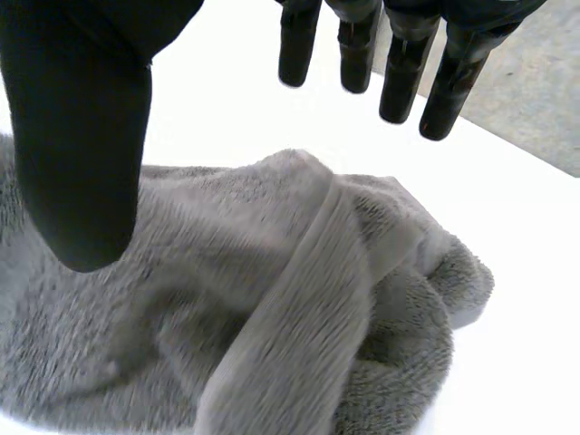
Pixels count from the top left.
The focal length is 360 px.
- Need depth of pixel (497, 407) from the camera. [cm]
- roughly 21 centimeters
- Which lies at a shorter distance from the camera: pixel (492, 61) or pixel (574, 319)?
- pixel (574, 319)
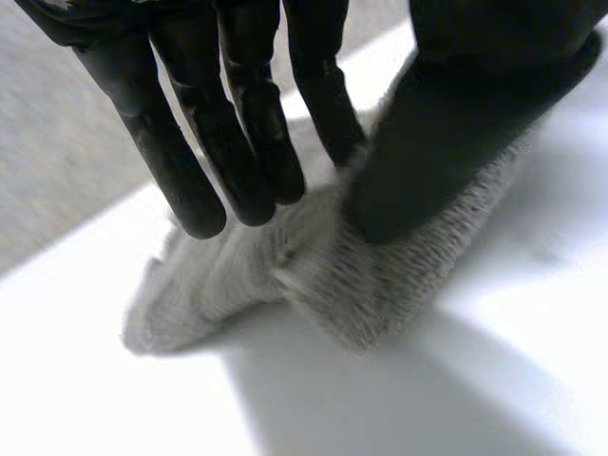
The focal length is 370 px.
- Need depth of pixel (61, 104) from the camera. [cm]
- roughly 60 centimeters
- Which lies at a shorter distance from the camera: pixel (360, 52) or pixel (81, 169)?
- pixel (81, 169)
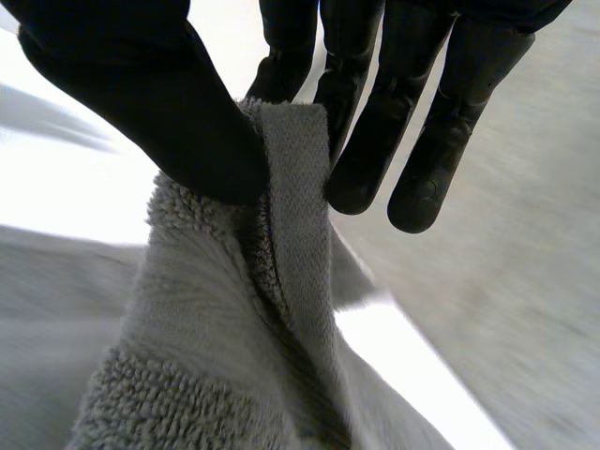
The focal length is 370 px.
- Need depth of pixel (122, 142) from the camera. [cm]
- roughly 46 centimeters
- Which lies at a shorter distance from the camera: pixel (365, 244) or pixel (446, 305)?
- pixel (446, 305)
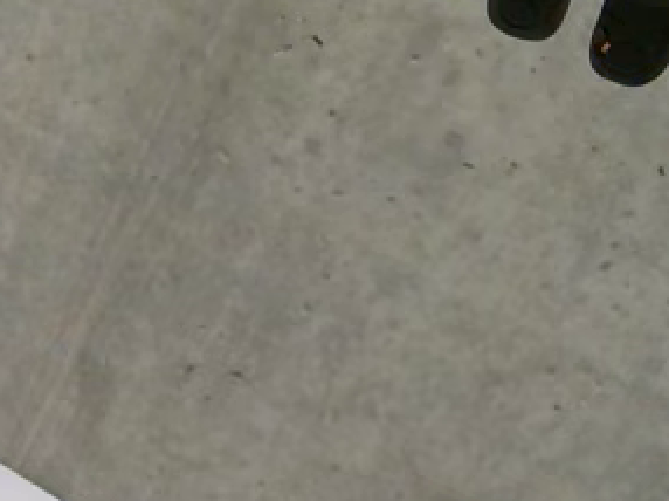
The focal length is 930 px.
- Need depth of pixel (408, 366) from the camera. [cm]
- roughly 70 centimeters
